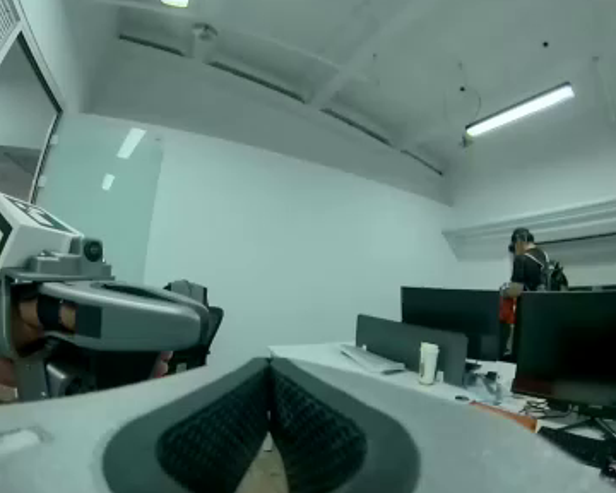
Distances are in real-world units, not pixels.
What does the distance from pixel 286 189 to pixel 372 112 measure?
190.0 centimetres

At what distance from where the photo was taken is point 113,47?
1799mm

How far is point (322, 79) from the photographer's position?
2.725 m

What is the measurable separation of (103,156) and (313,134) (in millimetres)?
2294

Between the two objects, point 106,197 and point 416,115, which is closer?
point 106,197

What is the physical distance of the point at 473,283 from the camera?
403.5 cm

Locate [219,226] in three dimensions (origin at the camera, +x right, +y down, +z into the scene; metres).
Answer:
(-0.793, -0.173, 2.227)

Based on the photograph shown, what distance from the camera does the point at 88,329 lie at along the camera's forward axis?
0.126 m

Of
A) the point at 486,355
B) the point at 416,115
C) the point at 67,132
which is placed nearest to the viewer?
the point at 486,355

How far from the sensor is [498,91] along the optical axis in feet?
8.213

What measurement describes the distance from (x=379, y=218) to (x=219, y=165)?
6.779ft

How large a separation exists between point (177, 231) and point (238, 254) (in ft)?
1.924

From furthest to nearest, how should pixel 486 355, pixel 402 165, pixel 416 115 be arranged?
pixel 402 165 > pixel 416 115 > pixel 486 355

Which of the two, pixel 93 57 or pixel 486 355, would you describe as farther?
pixel 93 57

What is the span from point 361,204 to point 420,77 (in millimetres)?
1688

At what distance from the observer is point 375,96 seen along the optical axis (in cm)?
304.7

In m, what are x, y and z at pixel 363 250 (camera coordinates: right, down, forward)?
(0.663, 0.054, 3.077)

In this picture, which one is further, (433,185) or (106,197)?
(433,185)

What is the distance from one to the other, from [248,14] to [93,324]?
296.0 cm

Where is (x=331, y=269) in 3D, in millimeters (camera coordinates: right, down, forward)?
(251, 251, 2805)

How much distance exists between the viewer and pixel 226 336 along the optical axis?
2.172 m

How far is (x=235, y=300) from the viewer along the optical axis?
2242 mm

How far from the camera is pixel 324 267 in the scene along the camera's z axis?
2.762m
